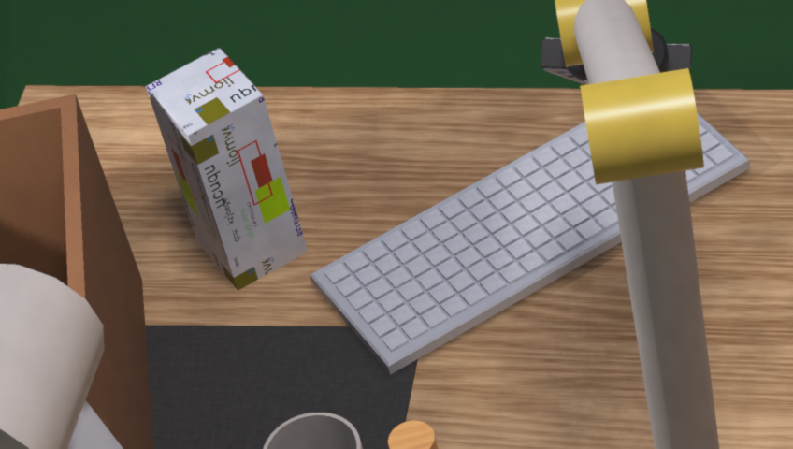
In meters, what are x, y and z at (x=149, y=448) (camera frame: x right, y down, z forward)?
(-0.196, 0.178, 2.039)

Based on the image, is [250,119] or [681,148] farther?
[250,119]

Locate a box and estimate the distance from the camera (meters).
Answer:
(228, 167), 2.085 meters

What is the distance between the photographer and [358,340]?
2107 millimetres

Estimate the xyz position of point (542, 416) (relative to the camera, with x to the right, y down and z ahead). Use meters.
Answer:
(0.115, 0.151, 2.021)

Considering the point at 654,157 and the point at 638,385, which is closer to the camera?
the point at 654,157

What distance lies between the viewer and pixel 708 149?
216.6 cm

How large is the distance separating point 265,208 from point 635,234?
2.548 feet

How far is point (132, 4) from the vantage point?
3874 millimetres

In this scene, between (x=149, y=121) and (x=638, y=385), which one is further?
(x=149, y=121)

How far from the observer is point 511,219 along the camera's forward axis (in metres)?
2.149

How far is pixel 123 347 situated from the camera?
2018 millimetres

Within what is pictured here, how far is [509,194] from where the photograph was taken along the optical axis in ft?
7.132

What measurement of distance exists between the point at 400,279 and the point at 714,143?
29.2cm

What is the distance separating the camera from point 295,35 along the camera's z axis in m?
3.760

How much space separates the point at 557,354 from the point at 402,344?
4.93 inches

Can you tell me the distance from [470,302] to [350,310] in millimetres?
101

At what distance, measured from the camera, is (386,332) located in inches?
82.10
